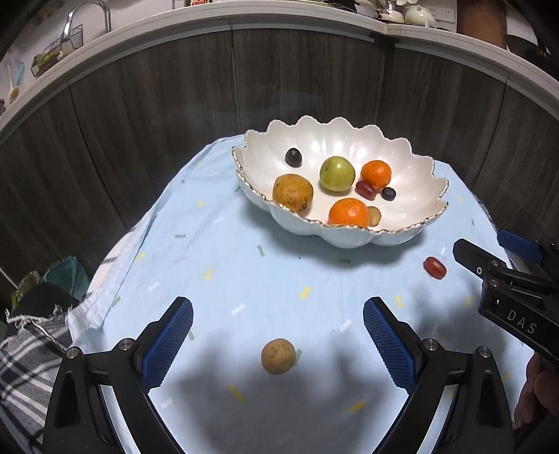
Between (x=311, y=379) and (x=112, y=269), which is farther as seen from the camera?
(x=112, y=269)

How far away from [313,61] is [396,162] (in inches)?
13.72

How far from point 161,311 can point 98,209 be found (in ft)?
1.681

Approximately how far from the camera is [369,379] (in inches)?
5.19

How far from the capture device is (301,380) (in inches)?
5.39

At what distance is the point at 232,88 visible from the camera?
425mm

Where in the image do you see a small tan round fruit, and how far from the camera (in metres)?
(278, 356), 0.134 metres

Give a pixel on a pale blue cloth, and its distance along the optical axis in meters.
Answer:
[227,252], 0.229 meters

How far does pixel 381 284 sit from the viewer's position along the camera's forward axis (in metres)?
0.198

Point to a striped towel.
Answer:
[23,352]

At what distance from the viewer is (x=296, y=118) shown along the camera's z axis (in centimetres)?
53.5

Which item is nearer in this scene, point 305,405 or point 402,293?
point 305,405

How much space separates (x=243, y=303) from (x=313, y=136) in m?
0.294

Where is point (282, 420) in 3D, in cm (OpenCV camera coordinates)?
(0.2, 13.9, 11.3)

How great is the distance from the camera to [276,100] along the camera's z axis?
482mm

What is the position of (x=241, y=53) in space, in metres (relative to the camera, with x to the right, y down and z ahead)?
(-0.083, -0.388, 0.371)

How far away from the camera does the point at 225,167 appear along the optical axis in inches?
13.93

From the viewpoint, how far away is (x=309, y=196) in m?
0.246

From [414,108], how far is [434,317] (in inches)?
21.46

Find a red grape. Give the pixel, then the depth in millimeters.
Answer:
(435, 267), 196 millimeters

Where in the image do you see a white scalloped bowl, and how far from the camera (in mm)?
[352,145], 350 mm

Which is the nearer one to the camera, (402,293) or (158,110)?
(402,293)
